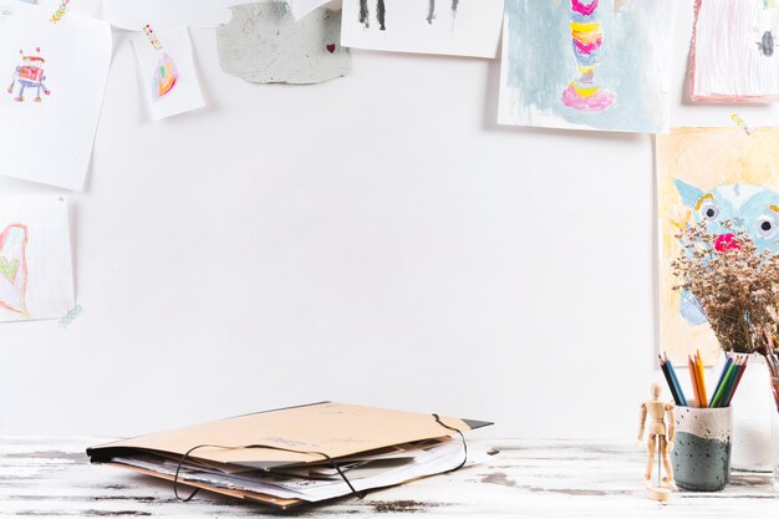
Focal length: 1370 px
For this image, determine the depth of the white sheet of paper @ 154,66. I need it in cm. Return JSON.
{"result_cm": 168.8}

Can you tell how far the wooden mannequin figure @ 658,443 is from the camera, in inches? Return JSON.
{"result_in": 54.1}

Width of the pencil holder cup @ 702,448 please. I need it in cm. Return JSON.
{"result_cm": 5.7}

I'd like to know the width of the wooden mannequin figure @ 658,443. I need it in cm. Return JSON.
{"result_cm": 3.4}

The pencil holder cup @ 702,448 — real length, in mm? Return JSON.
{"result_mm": 83}

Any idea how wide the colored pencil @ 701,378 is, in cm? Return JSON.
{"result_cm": 0.7}

